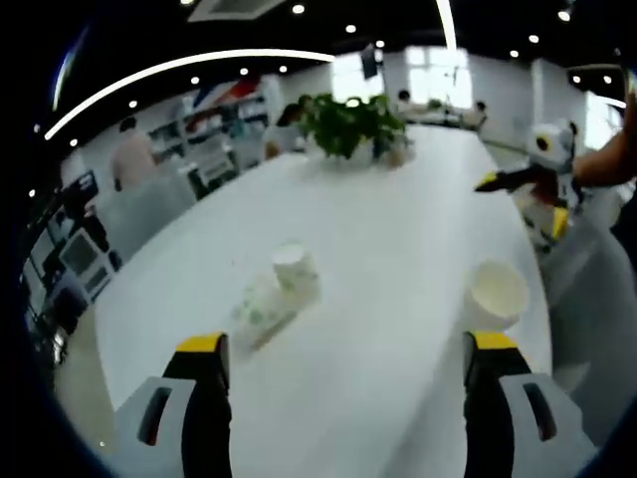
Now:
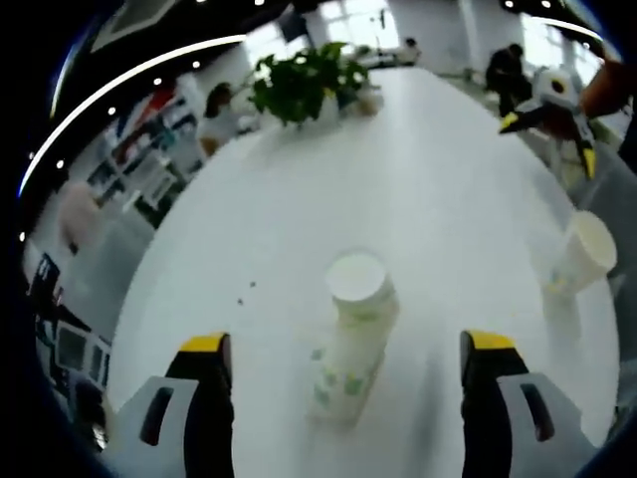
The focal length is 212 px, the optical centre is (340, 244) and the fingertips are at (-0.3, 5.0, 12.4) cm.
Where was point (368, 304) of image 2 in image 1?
[288, 270]
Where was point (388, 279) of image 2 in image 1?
[308, 260]
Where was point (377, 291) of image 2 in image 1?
[296, 262]
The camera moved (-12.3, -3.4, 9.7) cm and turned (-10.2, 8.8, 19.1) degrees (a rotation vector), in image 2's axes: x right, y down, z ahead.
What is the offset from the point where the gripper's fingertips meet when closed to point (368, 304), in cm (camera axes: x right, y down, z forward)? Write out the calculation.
Match in image 1: (288, 270)
Lens distortion: small
Corrected for the turn = (288, 270) rotated by (10.2, -8.8, -19.1) degrees = (259, 255)
Disparity in x = 259 - 368 = -109 px
Pixels from centre = 259 - 340 = -81 px
Depth = (focal length · move right - pixels from centre · move ahead) / disparity = (212 · (-12.3) - (-81) · 9.7) / (-109) = (-2607.6 - (-785.7)) / (-109) = -1821.9 / (-109) = 16.7 cm
Right of the camera = (x - centre x) · depth / focal length = (368 - 340) · 16.7 / 212 = 2.2 cm
Down from the camera = (y - centre y) · depth / focal length = (304 - 244) · 16.7 / 212 = 4.7 cm
Offset = (right, down, depth) - fingertips = (2.2, 4.7, 16.7) - (-0.3, 5.0, 12.4) = (2.5, -0.3, 4.3) cm
Is that point where the fingertips would close? no
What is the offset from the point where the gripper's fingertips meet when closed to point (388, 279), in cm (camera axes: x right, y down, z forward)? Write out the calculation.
Match in image 1: (308, 260)
Lens distortion: small
Corrected for the turn = (308, 260) rotated by (10.2, -8.8, -19.1) degrees = (275, 238)
Disparity in x = 275 - 388 = -113 px
Pixels from centre = 275 - 340 = -65 px
Depth = (focal length · move right - pixels from centre · move ahead) / disparity = (212 · (-12.3) - (-65) · 9.7) / (-113) = (-2607.6 - (-630.5)) / (-113) = -1977.1 / (-113) = 17.5 cm
Right of the camera = (x - centre x) · depth / focal length = (388 - 340) · 17.5 / 212 = 4.0 cm
Down from the camera = (y - centre y) · depth / focal length = (279 - 244) · 17.5 / 212 = 2.9 cm
Offset = (right, down, depth) - fingertips = (4.0, 2.9, 17.5) - (-0.3, 5.0, 12.4) = (4.3, -2.1, 5.1) cm
Is that point where the fingertips would close? no
